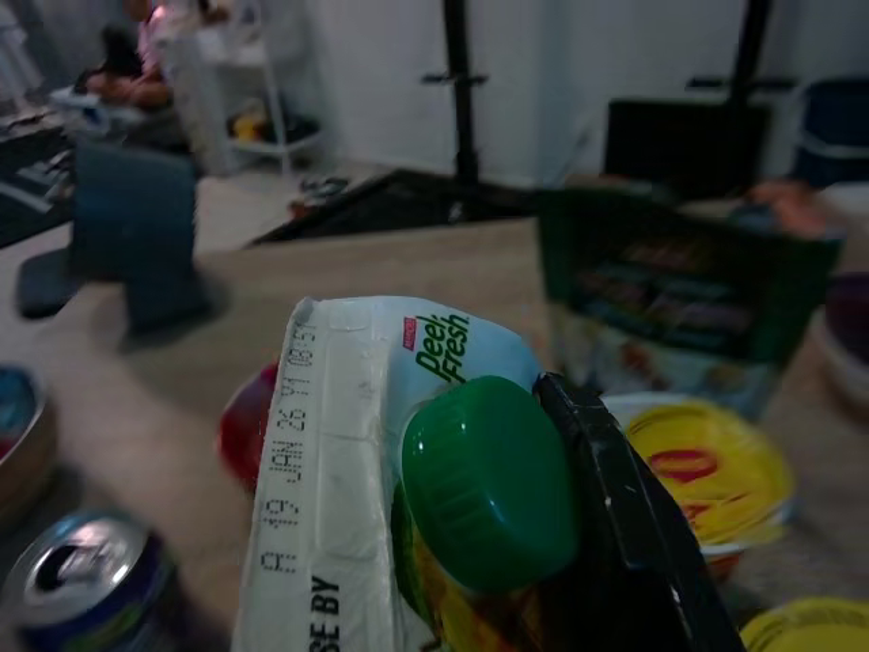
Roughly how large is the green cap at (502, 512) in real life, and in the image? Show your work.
True size ≈ 2.4 cm
Opposite edges: (447, 393), (535, 581)
Size in pixels = √((535 - 447)² + (581 - 393)²) = 208 px
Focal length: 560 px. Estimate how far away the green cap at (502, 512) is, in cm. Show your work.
Distance from the camera = focal length × true size / size in pixels = 560 × 2.4 / 208 = 6.5 cm
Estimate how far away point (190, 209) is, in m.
0.544
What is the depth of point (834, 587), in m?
0.298
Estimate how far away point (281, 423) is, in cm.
7.2
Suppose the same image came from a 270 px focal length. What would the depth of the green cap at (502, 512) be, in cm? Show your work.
Distance from the camera = focal length × true size / size in pixels = 270 × 2.4 / 208 = 3.1 cm
